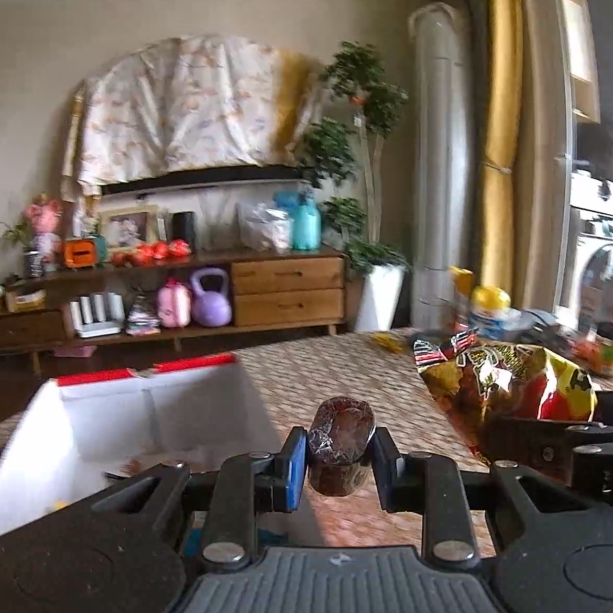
how long is the dark snack at pixel column 341, row 429 actually, not in the image
In inches, please. Just the number.
1.4
How far should the jaws open to grab the dark snack at pixel column 341, row 429 in inches? Just the number.
0.7
What's the physical length of the purple kettlebell in inches? Just the number.
10.3
Estimate how far the dark snack at pixel column 341, row 429 lies from the purple kettlebell at pixel column 210, row 309 in the physical scene. In inches, please. Just the number.
63.8
Please report the distance between the lens and the dark snack at pixel column 341, row 429. In inches, please. Just the number.
5.0
